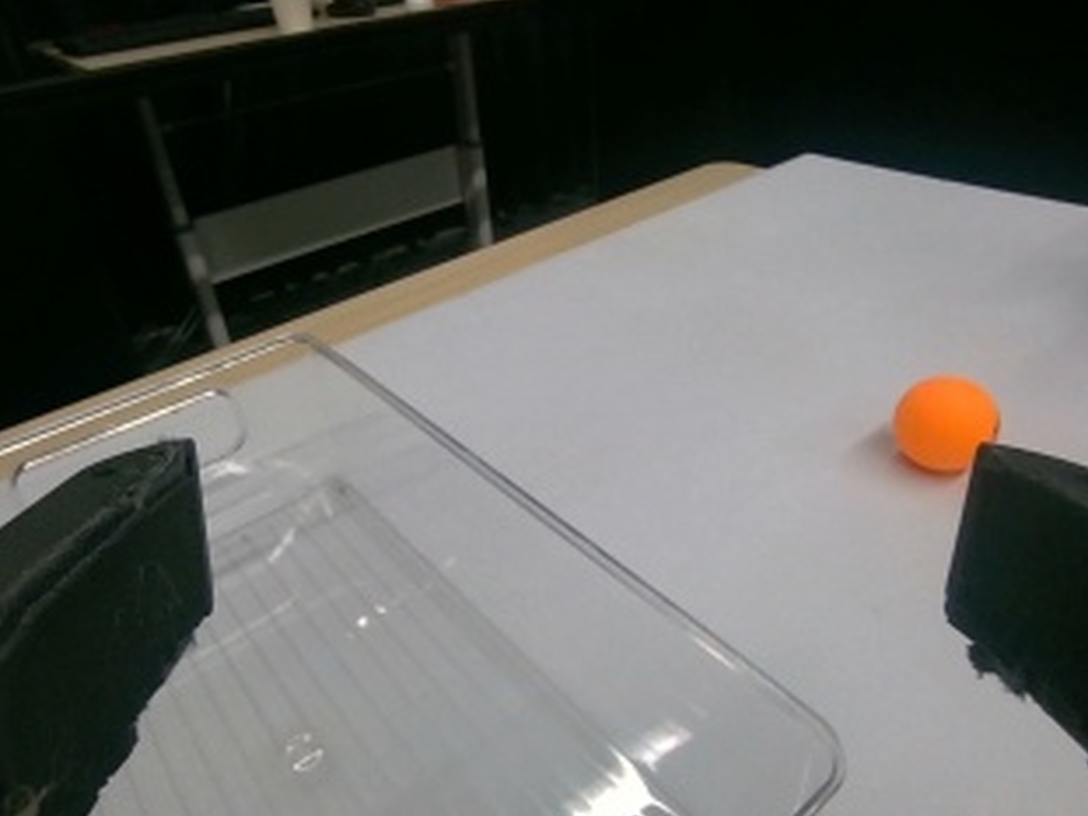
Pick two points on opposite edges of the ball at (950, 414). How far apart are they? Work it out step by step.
Real size: about 4.4 cm
Edges: (906, 465), (978, 384)
Apparent size = sqrt((978 - 906)^2 + (465 - 384)^2) = 108 px
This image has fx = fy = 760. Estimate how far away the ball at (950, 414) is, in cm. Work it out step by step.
Depth = focal length * real size / apparent size = 760 * 4.4 / 108 = 31.0 cm
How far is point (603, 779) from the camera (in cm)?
23.1
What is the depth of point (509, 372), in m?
0.439
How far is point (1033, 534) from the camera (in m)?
0.071
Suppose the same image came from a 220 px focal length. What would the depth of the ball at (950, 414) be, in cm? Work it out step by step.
Depth = focal length * real size / apparent size = 220 * 4.4 / 108 = 9.0 cm
